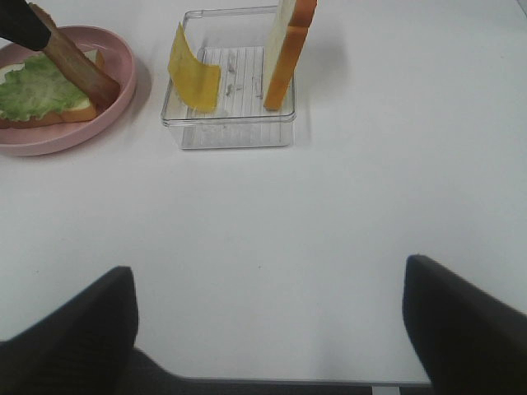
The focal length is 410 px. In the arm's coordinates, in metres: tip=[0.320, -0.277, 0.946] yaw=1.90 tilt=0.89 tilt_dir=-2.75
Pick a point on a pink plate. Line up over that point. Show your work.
Pink plate: at (53, 137)
Going straight down, the gripper lands at: (279, 370)
Offset right in the picture: about -0.244 m
Offset up in the picture: about 0.244 m
Picture right, in the arm's axes = (cos(yaw), sin(yaw)) = (cos(1.90), sin(1.90)) = (-0.323, 0.946)
Picture up, in the arm's axes = (-sin(yaw), cos(yaw)) = (-0.946, -0.323)
Move = offset right * picture right + offset up * picture up = -0.244 * (-0.323, 0.946) + 0.244 * (-0.946, -0.323) = (-0.152, -0.310) m
Target = tip + move = (0.320, -0.277) + (-0.152, -0.310) = (0.168, -0.587) m
Distance to move = sqrt((-0.152)^2 + (-0.310)^2) = 0.345 m
Lined up to begin with (within 0.02 m)? 0.345 >= 0.02, so no
